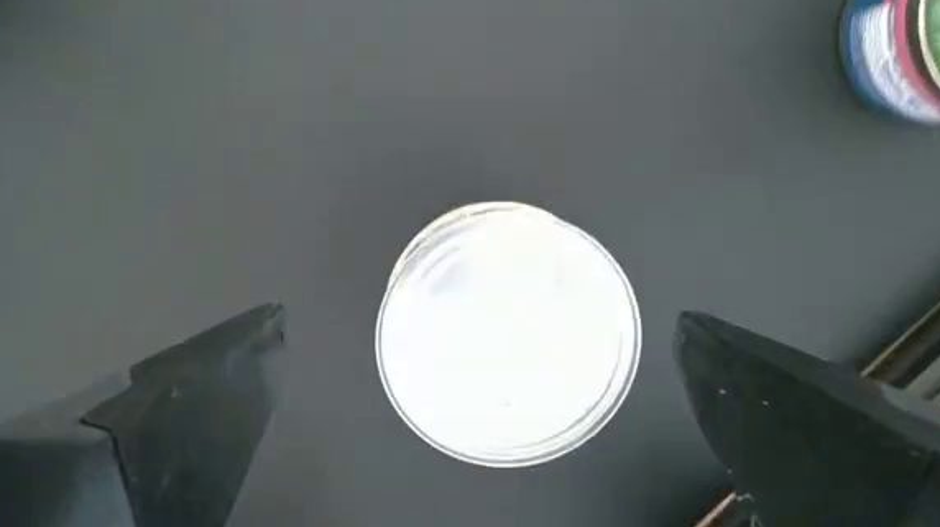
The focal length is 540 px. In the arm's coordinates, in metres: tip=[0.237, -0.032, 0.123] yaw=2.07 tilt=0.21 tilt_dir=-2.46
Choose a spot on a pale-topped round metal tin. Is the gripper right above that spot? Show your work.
Pale-topped round metal tin: at (508, 332)
Where the gripper would land: (472, 267)
Offset right in the picture ≈ 0.012 m
Offset up in the picture ≈ -0.020 m
Picture right, in the arm's axes = (cos(yaw), sin(yaw)) = (cos(2.07), sin(2.07)) = (-0.479, 0.878)
Picture up, in the arm's axes = (-sin(yaw), cos(yaw)) = (-0.878, -0.479)
Move = offset right · picture right + offset up · picture up = 0.012 · (-0.479, 0.878) + (-0.020) · (-0.878, -0.479) = (0.012, 0.020) m
New position = tip + move = (0.237, -0.032) + (0.012, 0.020) = (0.249, -0.012) m
Length of the move = √(0.012² + 0.020²) = 0.023 m
Lined up (within 0.02 m)? 0.023 ≥ 0.02, so no
